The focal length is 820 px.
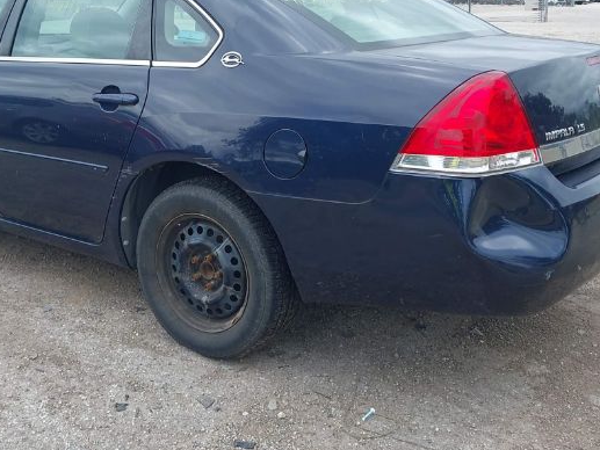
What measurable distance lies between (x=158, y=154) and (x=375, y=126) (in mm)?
936

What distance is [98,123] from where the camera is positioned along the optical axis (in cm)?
338

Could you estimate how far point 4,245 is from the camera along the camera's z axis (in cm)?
471

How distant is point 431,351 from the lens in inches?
138

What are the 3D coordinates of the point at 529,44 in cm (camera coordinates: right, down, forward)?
(93, -73, 335)

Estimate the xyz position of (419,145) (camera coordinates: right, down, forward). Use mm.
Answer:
(385, -258, 2683)

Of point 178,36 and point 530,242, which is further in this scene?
point 178,36

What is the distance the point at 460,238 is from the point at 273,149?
73 centimetres

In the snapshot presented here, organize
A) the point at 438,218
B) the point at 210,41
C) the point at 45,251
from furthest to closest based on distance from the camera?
the point at 45,251
the point at 210,41
the point at 438,218

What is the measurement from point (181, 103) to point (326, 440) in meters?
1.36

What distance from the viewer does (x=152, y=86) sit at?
326cm

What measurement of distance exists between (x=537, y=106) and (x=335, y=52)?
2.42ft

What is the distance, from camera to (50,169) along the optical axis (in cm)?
362

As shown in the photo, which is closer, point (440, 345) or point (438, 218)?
point (438, 218)

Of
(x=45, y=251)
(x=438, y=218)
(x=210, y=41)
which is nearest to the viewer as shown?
(x=438, y=218)

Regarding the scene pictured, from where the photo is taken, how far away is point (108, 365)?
3350 mm

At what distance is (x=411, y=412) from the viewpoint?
121 inches

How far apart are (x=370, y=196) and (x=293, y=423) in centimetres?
87

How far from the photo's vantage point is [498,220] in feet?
8.92

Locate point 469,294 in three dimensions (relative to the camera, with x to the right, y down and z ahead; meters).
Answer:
(0.56, 0.23, 2.79)

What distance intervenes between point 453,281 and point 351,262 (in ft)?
1.20

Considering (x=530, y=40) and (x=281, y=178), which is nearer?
(x=281, y=178)

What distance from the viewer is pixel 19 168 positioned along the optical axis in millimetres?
3745
